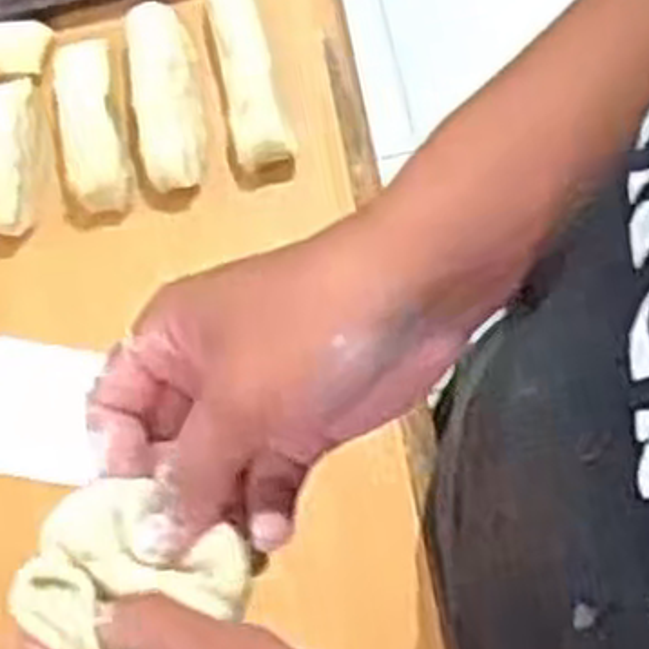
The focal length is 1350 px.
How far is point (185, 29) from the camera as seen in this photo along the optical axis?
2.748ft

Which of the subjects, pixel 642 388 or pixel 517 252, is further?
pixel 517 252

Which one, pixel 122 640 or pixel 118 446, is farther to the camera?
pixel 118 446

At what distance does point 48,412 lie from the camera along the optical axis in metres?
0.78

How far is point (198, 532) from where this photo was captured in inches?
17.40

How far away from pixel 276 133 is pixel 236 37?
0.221ft

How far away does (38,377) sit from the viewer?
0.79 m

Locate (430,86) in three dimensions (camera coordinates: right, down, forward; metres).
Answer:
(0.139, -0.314, 1.762)

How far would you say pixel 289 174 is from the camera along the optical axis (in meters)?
0.81

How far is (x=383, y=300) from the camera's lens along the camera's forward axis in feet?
1.39

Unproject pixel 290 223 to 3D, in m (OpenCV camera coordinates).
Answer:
(-0.020, -0.061, 0.826)

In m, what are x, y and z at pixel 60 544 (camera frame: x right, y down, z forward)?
(-0.083, 0.069, 0.441)

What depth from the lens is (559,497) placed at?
36.7cm

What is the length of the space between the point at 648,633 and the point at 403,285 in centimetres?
14.7

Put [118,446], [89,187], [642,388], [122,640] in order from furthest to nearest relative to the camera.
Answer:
1. [89,187]
2. [118,446]
3. [122,640]
4. [642,388]

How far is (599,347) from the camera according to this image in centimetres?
35.2

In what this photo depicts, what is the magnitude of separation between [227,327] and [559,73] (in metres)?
0.14

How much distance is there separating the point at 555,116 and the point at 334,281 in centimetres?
8.9

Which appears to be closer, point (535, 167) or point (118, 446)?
point (535, 167)

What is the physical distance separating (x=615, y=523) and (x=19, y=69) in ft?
2.01

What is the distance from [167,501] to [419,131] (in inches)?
53.37

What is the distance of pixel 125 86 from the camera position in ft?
2.62

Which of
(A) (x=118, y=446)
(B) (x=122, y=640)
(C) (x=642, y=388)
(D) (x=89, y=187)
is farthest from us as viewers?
(D) (x=89, y=187)
